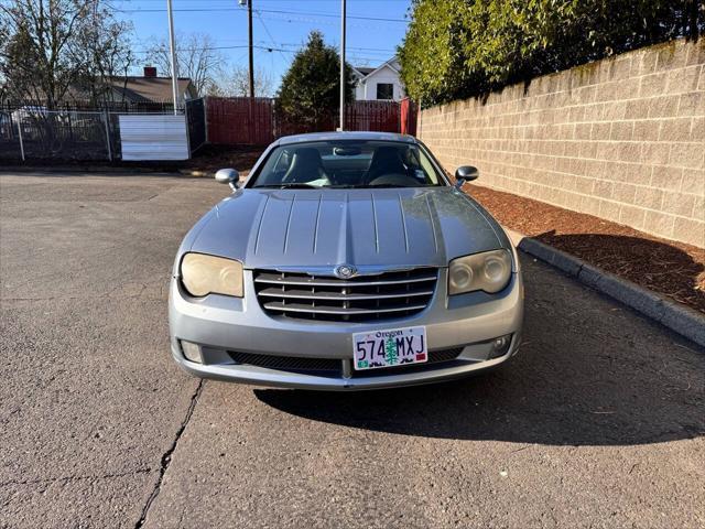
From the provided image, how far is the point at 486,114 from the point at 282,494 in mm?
9397

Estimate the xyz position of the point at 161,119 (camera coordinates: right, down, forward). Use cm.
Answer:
(-695, -526, 1766)

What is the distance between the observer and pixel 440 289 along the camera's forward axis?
2406mm

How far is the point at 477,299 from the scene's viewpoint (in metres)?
2.46

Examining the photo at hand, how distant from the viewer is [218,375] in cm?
242

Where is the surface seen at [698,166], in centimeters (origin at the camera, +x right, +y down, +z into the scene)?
(338, -95, 474)

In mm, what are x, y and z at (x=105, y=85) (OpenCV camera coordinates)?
(-12058, -8728, 23688)

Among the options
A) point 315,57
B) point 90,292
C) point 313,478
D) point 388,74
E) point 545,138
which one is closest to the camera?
point 313,478

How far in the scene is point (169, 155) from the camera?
1795 cm

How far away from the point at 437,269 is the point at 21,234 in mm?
6957

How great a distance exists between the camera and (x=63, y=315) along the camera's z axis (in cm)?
400

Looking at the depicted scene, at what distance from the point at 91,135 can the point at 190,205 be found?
10832mm

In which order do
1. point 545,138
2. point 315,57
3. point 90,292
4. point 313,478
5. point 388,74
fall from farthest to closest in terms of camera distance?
point 388,74
point 315,57
point 545,138
point 90,292
point 313,478

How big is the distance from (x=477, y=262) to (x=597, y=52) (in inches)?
233

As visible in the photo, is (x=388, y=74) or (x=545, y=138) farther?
(x=388, y=74)

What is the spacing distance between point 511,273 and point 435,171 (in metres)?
1.66

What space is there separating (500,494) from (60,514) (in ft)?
5.89

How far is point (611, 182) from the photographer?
6.06 metres

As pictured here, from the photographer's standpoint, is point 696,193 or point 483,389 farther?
point 696,193

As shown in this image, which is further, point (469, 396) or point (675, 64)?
point (675, 64)

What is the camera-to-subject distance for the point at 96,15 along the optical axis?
20453 millimetres

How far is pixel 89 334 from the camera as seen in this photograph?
3637 millimetres

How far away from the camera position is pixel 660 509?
1.96 metres
